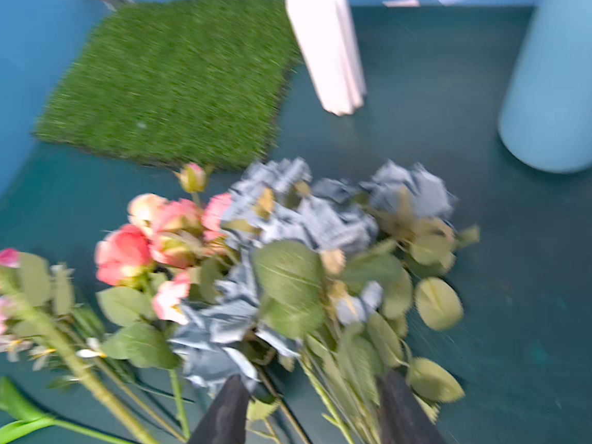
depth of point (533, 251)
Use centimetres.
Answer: ~31.8 centimetres
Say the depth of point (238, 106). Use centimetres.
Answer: ~51.1 centimetres
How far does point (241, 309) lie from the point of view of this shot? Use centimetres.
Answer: ~28.3 centimetres
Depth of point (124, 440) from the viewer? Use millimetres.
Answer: ~371 millimetres
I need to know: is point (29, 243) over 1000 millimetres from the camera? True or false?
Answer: False
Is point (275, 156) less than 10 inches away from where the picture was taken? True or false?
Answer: False
